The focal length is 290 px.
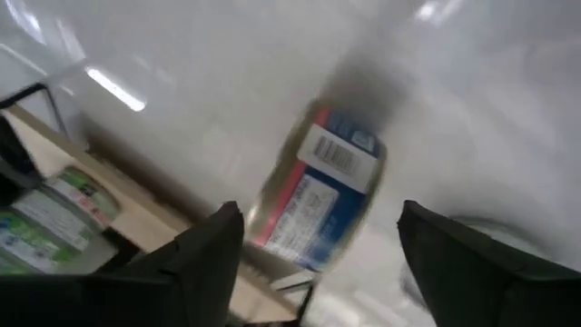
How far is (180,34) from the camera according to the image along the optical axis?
18.7cm

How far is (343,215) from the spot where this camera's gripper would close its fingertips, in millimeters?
26

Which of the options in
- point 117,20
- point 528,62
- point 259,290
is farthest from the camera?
point 259,290

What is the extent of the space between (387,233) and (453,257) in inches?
6.71

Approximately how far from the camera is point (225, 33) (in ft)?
0.564

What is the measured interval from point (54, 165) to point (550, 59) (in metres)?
0.461

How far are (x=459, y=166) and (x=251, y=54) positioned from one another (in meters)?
0.137

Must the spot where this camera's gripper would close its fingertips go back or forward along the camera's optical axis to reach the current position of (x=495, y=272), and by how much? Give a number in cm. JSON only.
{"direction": "back", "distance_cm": 4.9}

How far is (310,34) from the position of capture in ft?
0.495

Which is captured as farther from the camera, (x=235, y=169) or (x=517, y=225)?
(x=235, y=169)

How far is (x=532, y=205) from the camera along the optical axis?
0.537 ft

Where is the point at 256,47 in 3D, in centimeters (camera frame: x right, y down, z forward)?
(-2.1, -6.9, 17.0)

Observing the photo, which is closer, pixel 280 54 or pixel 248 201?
pixel 280 54

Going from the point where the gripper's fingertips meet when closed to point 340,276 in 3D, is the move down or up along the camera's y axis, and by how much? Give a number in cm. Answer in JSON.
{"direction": "down", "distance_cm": 10.3}

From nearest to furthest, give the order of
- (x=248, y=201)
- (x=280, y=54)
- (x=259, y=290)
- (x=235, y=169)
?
(x=280, y=54) → (x=235, y=169) → (x=248, y=201) → (x=259, y=290)

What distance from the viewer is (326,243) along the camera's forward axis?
132 millimetres

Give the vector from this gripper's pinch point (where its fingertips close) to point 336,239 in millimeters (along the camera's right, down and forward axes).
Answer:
(9, 14, 23)

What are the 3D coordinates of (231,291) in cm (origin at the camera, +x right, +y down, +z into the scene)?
(-1.9, 3.9, 9.1)

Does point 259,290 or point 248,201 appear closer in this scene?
point 248,201

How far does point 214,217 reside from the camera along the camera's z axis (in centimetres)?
9.0

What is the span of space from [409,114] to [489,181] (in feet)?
0.200

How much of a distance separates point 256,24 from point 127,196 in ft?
0.841

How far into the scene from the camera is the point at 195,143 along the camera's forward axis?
26.6 centimetres

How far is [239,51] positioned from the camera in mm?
177

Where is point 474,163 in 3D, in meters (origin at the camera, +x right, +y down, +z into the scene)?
(0.100, -0.002, 0.161)

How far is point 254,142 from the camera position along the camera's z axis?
0.230 m
